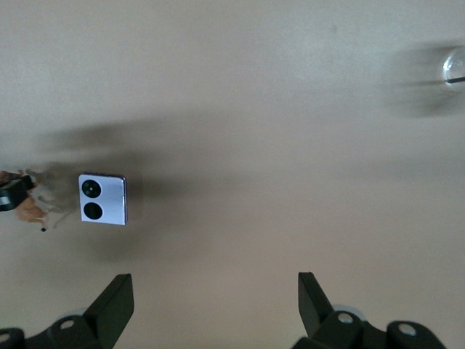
the phone measured width: 7.7 centimeters.
